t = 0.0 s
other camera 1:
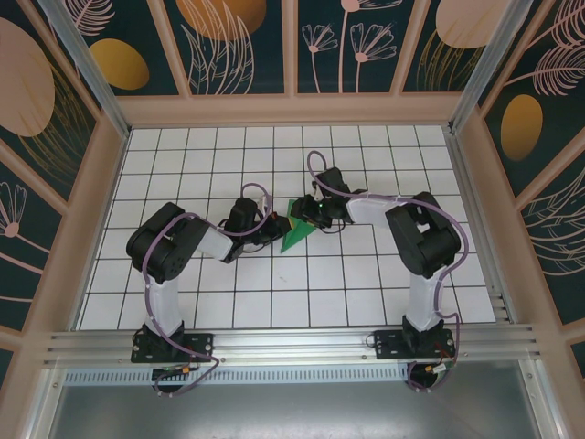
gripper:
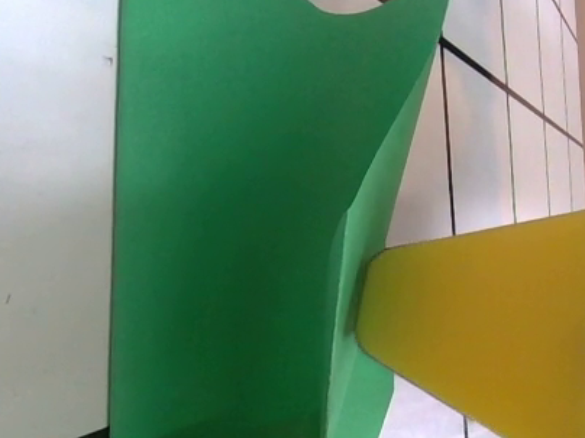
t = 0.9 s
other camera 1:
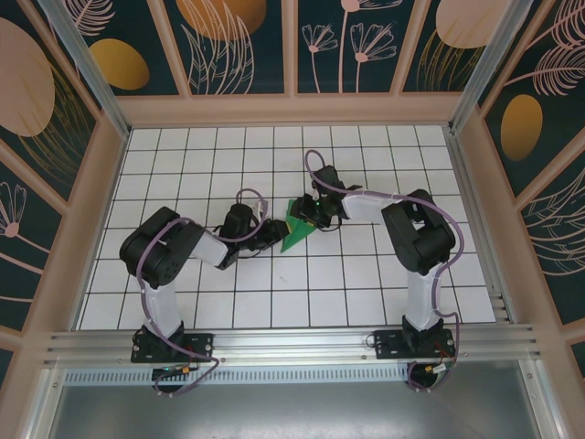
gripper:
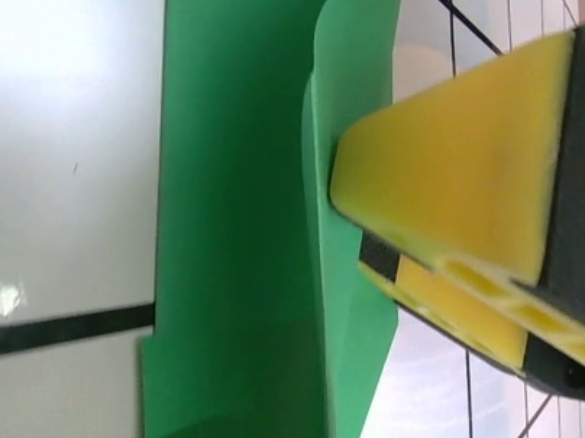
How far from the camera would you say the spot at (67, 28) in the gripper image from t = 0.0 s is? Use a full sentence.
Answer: The spot at (67, 28) in the gripper image from t = 0.0 s has a depth from the camera of 0.085 m.
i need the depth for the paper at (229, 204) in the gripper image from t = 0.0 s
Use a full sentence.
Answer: As far as I can tell, the paper at (229, 204) in the gripper image from t = 0.0 s is 0.110 m from the camera.
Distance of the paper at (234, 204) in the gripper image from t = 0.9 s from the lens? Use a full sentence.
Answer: Measured from the camera, the paper at (234, 204) in the gripper image from t = 0.9 s is 0.112 m away.
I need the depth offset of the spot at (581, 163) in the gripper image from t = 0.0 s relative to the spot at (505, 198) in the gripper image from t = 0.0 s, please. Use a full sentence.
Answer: Depth-wise, the spot at (581, 163) in the gripper image from t = 0.0 s exceeds the spot at (505, 198) in the gripper image from t = 0.0 s by 0.242 m.
